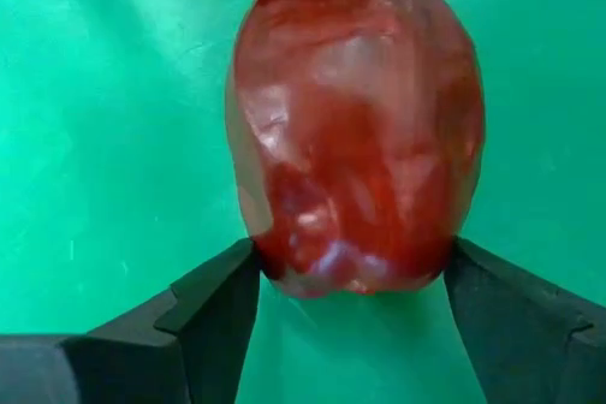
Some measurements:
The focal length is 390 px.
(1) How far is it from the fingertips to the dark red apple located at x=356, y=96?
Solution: Roughly 4.8 centimeters
